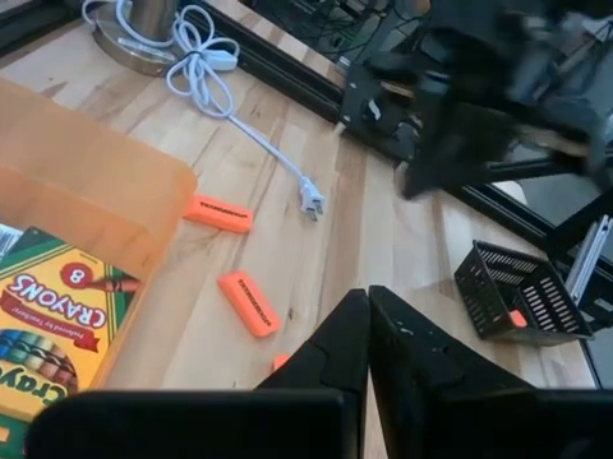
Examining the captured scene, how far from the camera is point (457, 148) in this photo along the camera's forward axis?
28.8cm

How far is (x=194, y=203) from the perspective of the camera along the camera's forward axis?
354mm

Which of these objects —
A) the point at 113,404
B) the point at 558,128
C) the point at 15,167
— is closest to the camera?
the point at 113,404

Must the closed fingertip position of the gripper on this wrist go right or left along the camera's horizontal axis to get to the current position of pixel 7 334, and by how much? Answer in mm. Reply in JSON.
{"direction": "left", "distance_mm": 168}

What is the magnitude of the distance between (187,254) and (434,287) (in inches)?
10.85

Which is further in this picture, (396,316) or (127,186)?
(127,186)

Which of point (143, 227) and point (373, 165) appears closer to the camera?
point (143, 227)

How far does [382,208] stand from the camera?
19.99 inches

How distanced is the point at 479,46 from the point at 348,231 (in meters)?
0.231

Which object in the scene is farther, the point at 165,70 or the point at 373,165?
the point at 373,165

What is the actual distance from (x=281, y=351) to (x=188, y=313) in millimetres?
75

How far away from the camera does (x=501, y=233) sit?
2.069ft

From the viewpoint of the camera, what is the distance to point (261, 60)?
1.827 feet

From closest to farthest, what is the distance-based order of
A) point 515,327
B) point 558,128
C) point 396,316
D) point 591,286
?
point 396,316
point 558,128
point 515,327
point 591,286

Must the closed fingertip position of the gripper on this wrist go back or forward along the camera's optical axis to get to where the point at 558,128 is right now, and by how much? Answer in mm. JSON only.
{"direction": "forward", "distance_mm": 133}

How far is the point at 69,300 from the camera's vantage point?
0.244 meters

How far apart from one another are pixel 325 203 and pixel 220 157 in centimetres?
12.1

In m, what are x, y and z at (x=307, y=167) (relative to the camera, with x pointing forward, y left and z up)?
(0.483, -0.001, 0.072)

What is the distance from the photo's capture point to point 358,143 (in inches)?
22.76

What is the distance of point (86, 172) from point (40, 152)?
0.032m

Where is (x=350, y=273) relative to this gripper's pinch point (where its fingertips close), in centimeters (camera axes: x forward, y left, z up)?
(29.8, -2.7, -2.3)

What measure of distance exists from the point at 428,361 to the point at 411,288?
0.387m

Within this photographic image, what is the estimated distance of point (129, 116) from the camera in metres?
0.394

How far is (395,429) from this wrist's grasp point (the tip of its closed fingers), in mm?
36

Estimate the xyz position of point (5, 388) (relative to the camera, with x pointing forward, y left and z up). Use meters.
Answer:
(0.202, 0.142, -0.075)

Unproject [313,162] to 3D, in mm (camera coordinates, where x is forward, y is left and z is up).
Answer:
(494, -9, 80)

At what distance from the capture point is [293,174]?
18.17 inches
